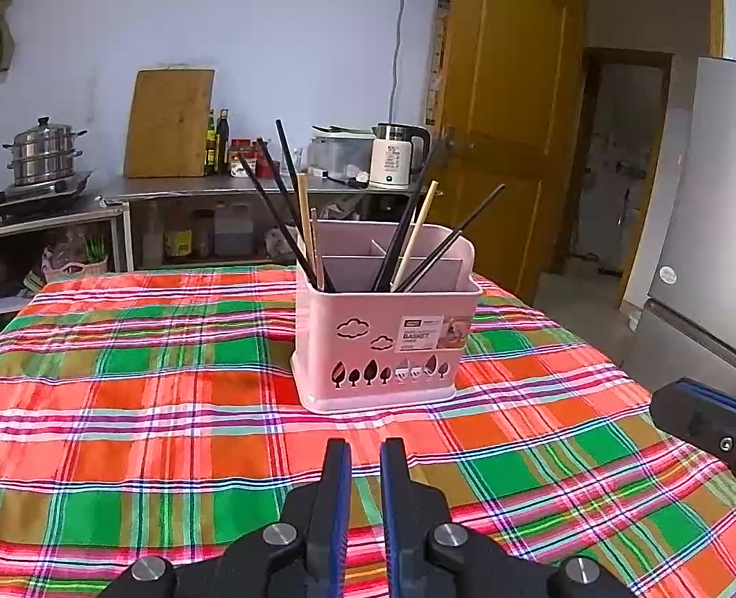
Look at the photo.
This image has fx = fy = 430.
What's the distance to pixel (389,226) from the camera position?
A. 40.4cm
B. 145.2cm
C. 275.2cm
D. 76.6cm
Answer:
A
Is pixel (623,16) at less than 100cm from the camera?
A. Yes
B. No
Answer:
B
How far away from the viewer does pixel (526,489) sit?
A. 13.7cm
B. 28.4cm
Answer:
B
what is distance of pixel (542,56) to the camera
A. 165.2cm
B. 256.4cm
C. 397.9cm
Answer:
A
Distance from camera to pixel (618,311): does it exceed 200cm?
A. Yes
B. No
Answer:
A
